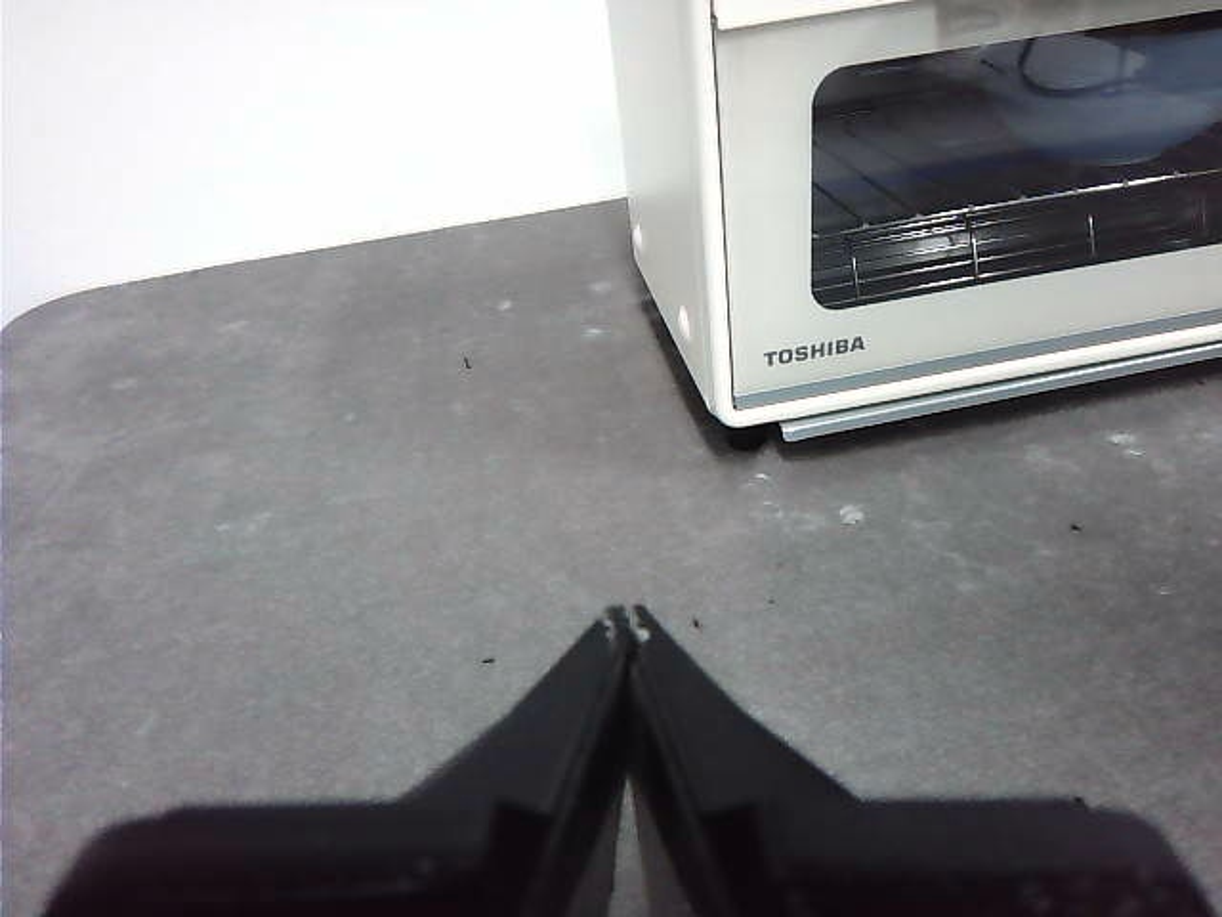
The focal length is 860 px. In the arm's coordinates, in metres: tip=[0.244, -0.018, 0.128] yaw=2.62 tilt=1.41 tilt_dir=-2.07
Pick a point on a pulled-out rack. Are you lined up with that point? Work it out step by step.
Pulled-out rack: at (982, 205)
Where the gripper would land, going straight down: below the image
Offset right in the image ≈ 0.134 m
Offset up in the image ≈ 0.241 m
Image right, in the arm's axes = (cos(yaw), sin(yaw)) = (cos(2.62), sin(2.62)) = (-0.867, 0.498)
Image up, in the arm's axes = (-sin(yaw), cos(yaw)) = (-0.498, -0.867)
Move = offset right × image right + offset up × image up = 0.134 × (-0.867, 0.498) + 0.241 × (-0.498, -0.867) = (-0.236, -0.142) m
New position = tip + move = (0.244, -0.018) + (-0.236, -0.142) = (0.008, -0.160) m
Length of the move = √((-0.236)² + (-0.142)²) = 0.275 m
Lined up (within 0.02 m)? 0.275 ≥ 0.02, so no
